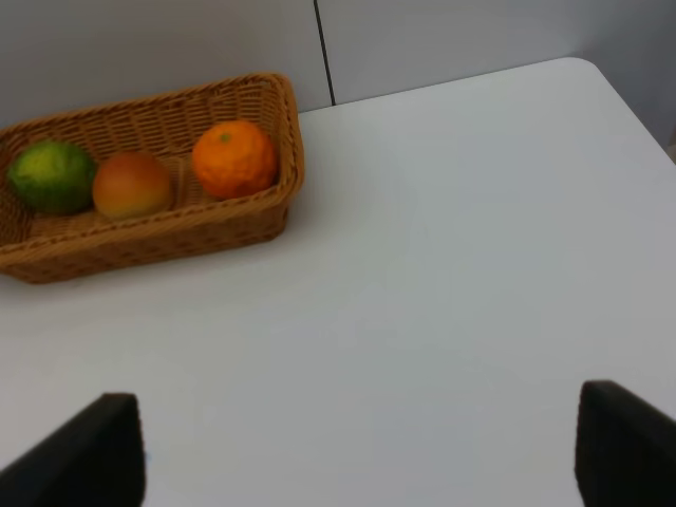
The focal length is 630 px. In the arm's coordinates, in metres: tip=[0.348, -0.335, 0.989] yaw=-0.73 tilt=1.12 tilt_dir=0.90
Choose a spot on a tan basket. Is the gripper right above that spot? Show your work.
Tan basket: at (158, 237)
Spot straight below the gripper: below the image
Offset right in the image ≈ -0.169 m
Offset up in the image ≈ 0.282 m
Image right, in the arm's axes = (cos(yaw), sin(yaw)) = (cos(-0.73), sin(-0.73)) = (0.745, -0.667)
Image up, in the arm's axes = (-sin(yaw), cos(yaw)) = (0.667, 0.745)
Move = offset right × image right + offset up × image up = -0.169 × (0.745, -0.667) + 0.282 × (0.667, 0.745) = (0.062, 0.323) m
New position = tip + move = (0.348, -0.335) + (0.062, 0.323) = (0.410, -0.012) m
Length of the move = √(0.062² + 0.323²) = 0.329 m
Lined up (within 0.02 m)? 0.329 ≥ 0.02, so no
